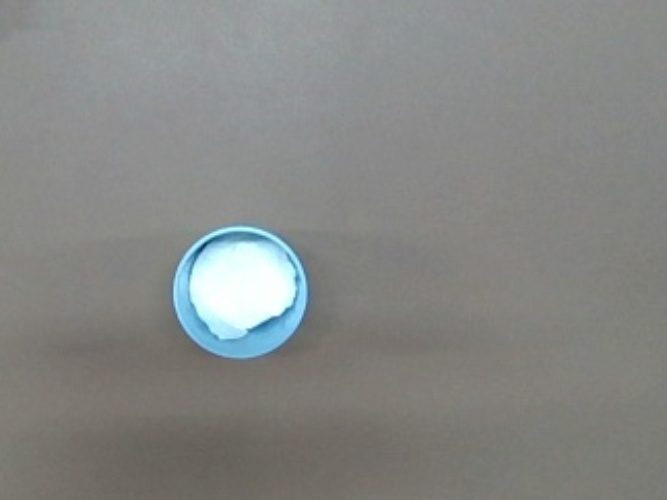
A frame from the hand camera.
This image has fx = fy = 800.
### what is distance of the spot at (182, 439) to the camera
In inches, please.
The depth is 22.9 in.

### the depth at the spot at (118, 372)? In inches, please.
Close to 22.4 in.

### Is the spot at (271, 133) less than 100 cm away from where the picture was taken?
Yes.

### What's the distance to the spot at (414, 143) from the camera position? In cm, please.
Estimated at 56.9 cm.

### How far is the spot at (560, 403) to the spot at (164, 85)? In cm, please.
36.4 cm or so.

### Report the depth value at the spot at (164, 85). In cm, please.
54.6 cm or so.

